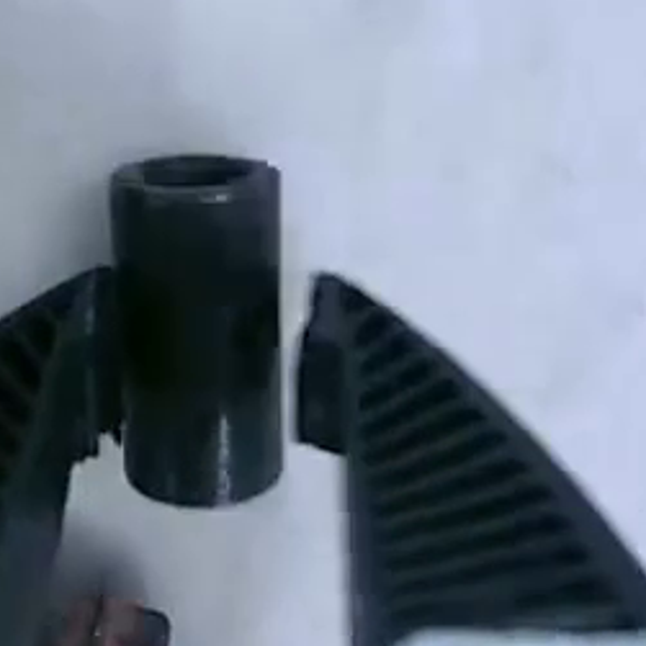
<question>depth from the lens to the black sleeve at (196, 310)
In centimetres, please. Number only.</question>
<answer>12</answer>
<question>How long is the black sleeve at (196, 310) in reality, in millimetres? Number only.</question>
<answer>37</answer>
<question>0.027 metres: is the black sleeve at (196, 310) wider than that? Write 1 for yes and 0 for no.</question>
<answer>0</answer>
